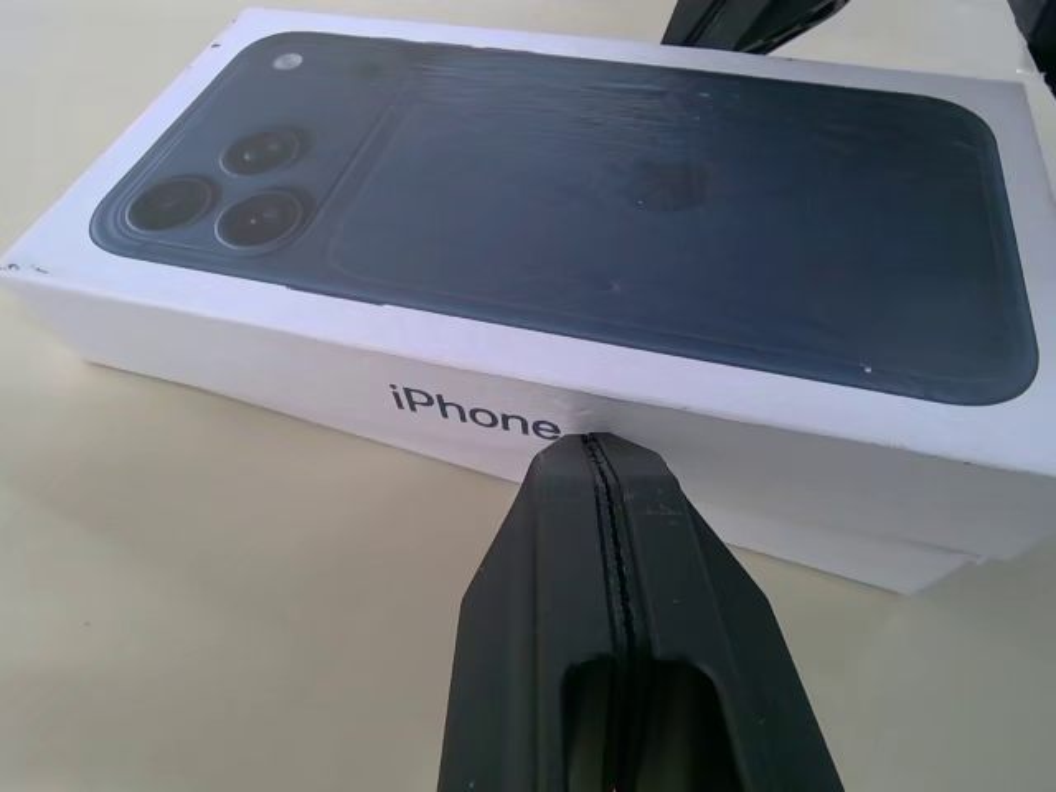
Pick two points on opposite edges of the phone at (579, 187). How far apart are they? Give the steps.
Physical span ≈ 15.8 cm
Opposite edges: (180, 118), (1018, 264)
Span in the image = √((1018 - 180)² + (264 - 118)²) = 851 px
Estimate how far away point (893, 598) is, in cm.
11.7
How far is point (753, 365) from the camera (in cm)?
8.9
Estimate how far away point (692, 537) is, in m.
0.068
